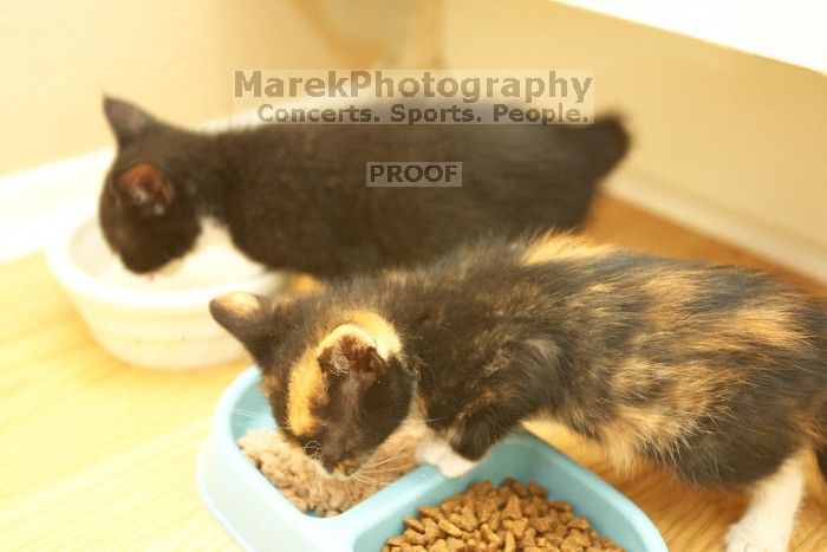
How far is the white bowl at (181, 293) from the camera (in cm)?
68.8
